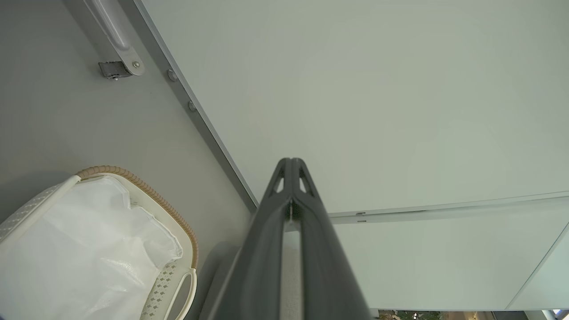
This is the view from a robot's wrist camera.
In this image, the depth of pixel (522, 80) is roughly 453 millimetres.
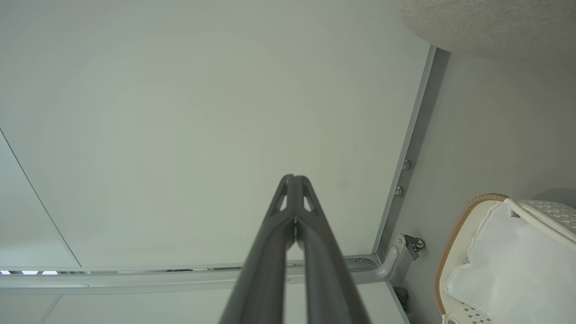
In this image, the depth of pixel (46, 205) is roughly 674 millimetres.
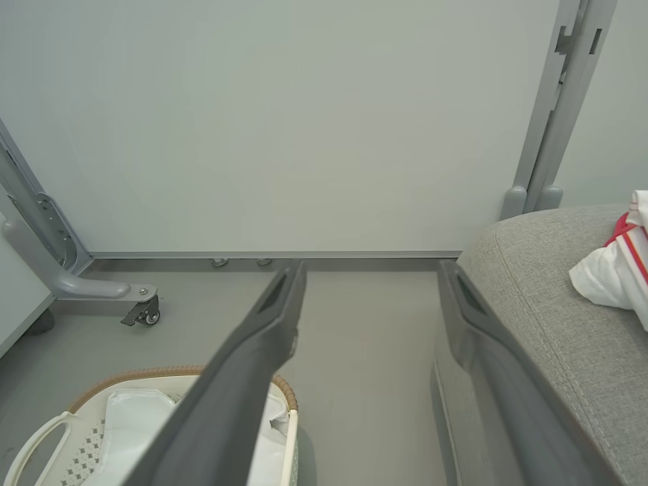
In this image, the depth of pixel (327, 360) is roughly 607 millimetres.
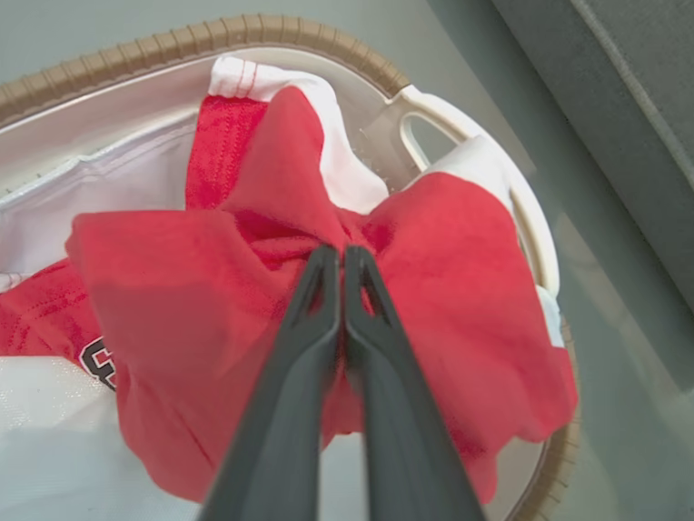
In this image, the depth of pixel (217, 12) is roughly 319 millimetres.
